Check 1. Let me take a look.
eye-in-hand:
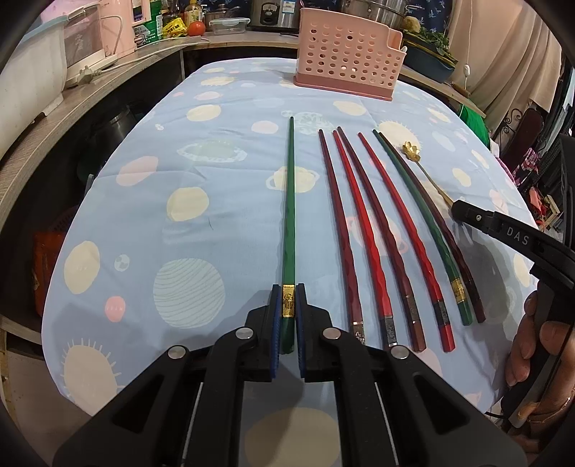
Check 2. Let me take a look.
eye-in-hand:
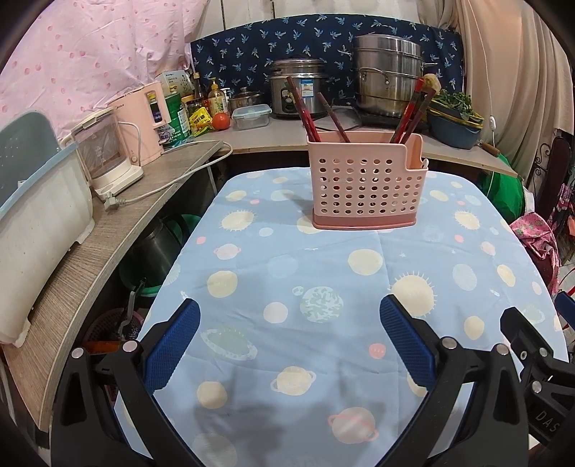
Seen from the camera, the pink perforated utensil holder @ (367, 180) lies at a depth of 296mm.
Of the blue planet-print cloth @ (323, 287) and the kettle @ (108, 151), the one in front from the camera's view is the blue planet-print cloth.
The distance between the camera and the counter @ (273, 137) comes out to 657mm.
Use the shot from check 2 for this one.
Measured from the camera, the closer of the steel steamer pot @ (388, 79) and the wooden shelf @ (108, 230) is the wooden shelf.
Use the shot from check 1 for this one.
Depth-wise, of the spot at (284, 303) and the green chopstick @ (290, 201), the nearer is the spot at (284, 303).
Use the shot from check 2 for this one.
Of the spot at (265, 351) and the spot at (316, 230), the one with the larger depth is the spot at (316, 230).
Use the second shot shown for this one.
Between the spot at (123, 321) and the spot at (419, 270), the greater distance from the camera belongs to the spot at (123, 321).
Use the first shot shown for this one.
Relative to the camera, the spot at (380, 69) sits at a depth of 278mm.
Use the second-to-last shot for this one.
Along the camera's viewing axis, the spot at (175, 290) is 123mm out.
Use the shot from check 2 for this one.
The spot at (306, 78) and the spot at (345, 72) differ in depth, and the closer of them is the spot at (306, 78).
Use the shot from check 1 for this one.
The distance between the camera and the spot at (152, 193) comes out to 162mm.
